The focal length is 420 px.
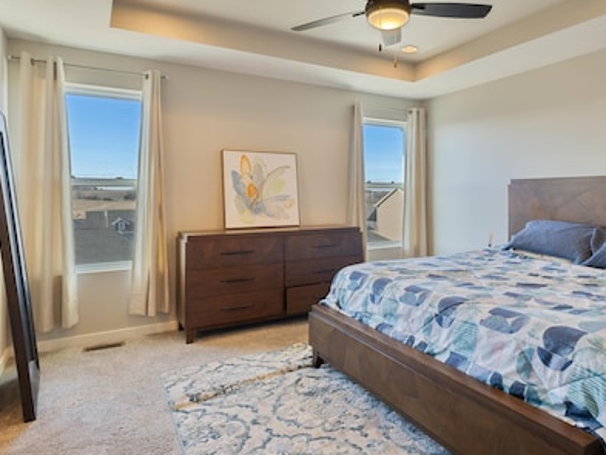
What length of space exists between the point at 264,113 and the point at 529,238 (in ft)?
9.31

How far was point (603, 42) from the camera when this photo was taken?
9.80ft

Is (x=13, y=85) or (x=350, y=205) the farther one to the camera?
(x=350, y=205)

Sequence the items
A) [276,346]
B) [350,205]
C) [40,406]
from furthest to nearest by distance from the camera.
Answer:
[350,205]
[276,346]
[40,406]

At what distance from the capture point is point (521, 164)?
396cm

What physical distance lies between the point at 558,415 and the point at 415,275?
126 cm

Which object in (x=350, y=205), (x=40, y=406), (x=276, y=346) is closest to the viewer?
(x=40, y=406)

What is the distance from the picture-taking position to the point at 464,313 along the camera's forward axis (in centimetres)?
195

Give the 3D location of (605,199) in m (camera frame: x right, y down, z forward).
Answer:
(2.50, -0.23, 3.15)

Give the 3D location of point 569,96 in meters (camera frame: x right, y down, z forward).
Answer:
(2.41, -1.18, 3.43)

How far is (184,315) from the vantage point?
3.79 meters

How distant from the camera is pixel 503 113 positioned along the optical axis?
4.10m

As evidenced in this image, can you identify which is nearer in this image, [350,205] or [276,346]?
[276,346]

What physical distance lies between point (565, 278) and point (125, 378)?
2.99m

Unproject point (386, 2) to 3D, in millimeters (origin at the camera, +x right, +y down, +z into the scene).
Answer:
(458, -1223, 2179)

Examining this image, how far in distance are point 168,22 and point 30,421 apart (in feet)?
9.15

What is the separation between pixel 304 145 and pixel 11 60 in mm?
2511

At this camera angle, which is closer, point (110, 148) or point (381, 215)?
point (110, 148)

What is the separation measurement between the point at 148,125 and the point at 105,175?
22.4 inches

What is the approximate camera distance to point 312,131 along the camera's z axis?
15.2 feet

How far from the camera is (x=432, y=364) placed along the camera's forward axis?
1998 mm

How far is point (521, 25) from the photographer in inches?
123

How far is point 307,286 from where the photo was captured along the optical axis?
4.16 meters
